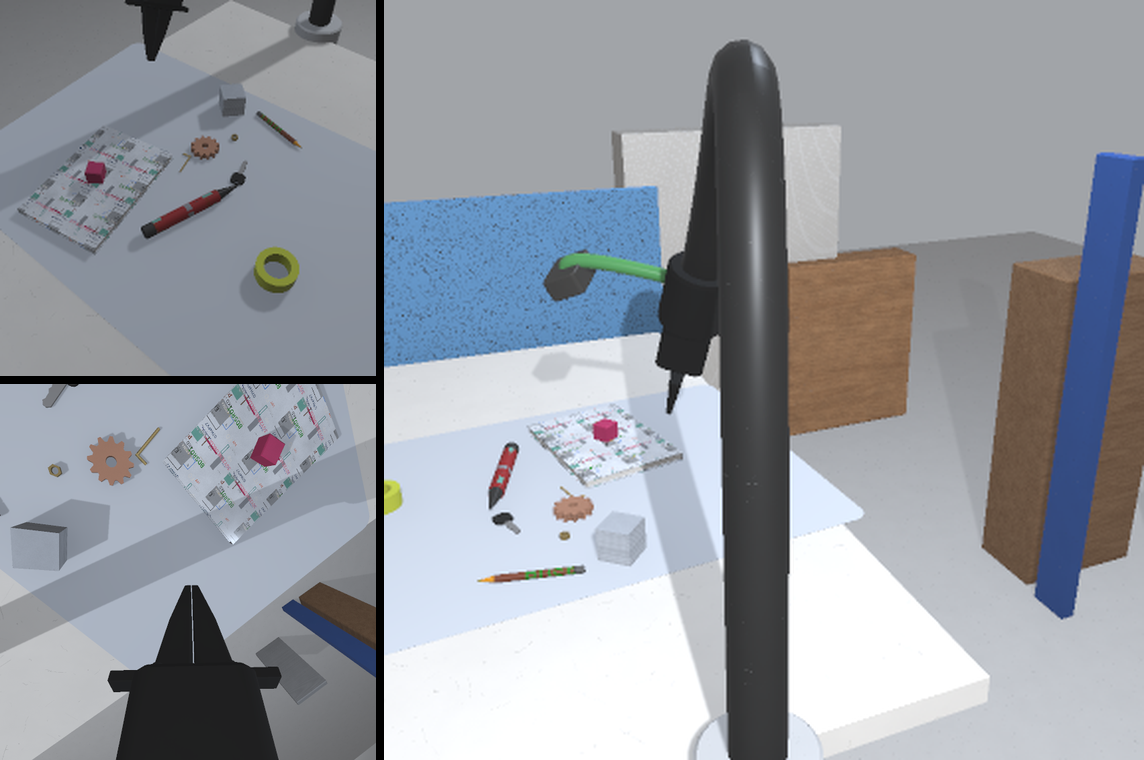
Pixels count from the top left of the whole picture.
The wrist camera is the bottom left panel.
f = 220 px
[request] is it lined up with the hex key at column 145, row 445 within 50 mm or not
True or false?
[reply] False.
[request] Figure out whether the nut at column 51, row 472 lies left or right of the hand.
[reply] Should be left.
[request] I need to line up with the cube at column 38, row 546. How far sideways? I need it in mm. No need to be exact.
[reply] Estimate: 134 mm left.
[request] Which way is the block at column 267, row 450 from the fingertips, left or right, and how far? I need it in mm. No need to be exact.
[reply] From here, 81 mm right.
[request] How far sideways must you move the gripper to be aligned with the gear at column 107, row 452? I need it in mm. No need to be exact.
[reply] Best guess: 78 mm left.
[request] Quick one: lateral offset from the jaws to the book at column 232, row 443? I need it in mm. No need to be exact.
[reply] That's 47 mm right.
